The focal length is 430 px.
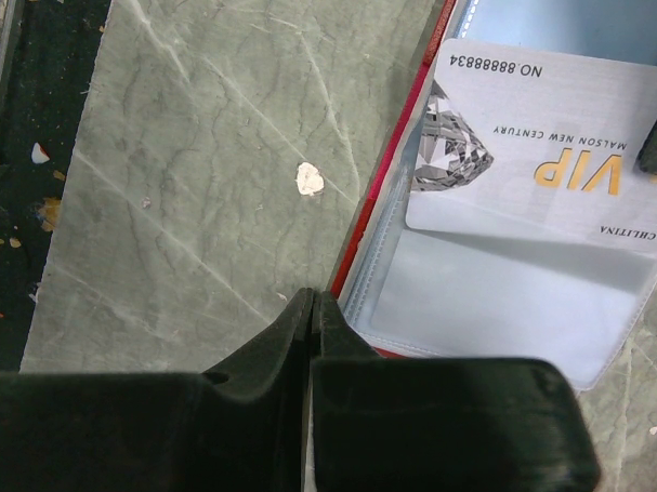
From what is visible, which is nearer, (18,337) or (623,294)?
(623,294)

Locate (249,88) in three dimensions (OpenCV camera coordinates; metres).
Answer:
(-0.024, -0.048, 0.130)

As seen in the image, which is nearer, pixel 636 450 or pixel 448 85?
pixel 448 85

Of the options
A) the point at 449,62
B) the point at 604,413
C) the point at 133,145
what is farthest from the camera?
the point at 604,413

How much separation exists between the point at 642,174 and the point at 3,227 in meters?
0.22

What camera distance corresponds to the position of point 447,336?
14.2cm

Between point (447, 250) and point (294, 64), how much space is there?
0.242ft

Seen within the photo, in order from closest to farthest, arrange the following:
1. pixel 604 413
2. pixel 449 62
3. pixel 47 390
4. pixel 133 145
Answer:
pixel 47 390
pixel 449 62
pixel 133 145
pixel 604 413

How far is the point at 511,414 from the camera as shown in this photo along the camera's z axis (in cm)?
3.2

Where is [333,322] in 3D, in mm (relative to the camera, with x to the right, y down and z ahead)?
(1, 20, 109)

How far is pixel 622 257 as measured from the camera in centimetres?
13.7

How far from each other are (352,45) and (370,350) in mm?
90

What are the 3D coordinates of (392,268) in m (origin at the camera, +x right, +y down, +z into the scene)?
(0.020, 0.007, 0.135)

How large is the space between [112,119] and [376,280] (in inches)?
3.82

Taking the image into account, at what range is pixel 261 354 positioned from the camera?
9.0 cm

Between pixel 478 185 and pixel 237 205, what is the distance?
0.08m

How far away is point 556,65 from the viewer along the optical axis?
0.371 ft

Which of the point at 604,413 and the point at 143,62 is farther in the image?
the point at 604,413

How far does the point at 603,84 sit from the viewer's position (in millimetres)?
114

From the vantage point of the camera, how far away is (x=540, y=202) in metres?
0.13

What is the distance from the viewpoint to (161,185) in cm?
13.9

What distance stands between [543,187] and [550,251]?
22 millimetres

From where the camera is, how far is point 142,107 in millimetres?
131
